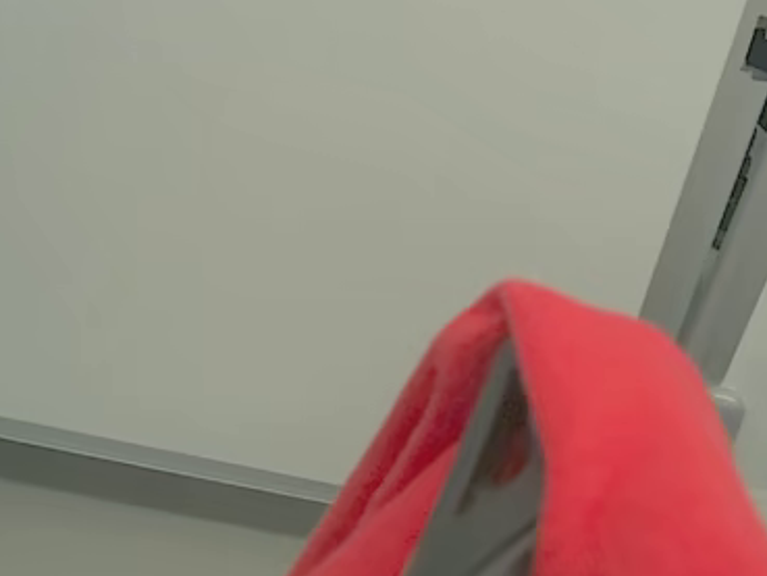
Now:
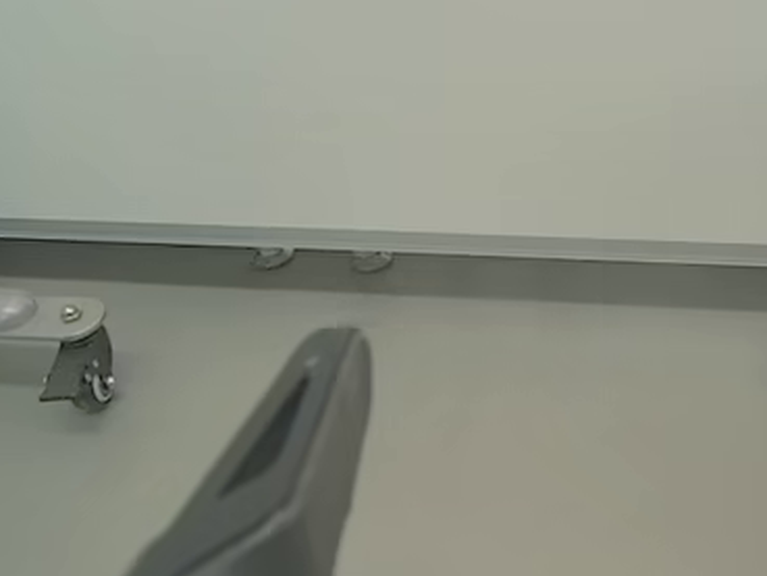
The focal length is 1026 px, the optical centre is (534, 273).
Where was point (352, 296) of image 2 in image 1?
out of view
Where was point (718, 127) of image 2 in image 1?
[251, 362]
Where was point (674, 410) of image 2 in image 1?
out of view
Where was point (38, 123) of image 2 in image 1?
out of view
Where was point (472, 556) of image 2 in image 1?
out of view
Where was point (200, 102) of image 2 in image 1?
out of view
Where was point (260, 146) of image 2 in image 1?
out of view
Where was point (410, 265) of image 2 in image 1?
out of view
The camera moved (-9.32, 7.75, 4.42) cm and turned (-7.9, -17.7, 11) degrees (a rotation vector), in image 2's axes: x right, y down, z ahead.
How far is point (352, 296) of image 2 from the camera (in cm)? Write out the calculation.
Same point in image 1: out of view, so can't triangulate
Depth by eye ≈ 88.2 cm
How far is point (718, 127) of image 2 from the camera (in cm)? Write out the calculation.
Same point in image 1: (251, 362)
Lens distortion: small
Corrected for the turn = (251, 362) rotated by (7.9, 17.7, -11) degrees = (582, 240)
Disparity in x = 582 - 718 = -136 px
Pixels from centre = 582 - 534 = 48 px
Depth = (focal length · move right - pixels from centre · move ahead) / disparity = (1026 · (-9.32) - 48 · 4.42) / (-136) = (-9562.32 - 212.16) / (-136) = -9774.48 / (-136) = 71.9 cm
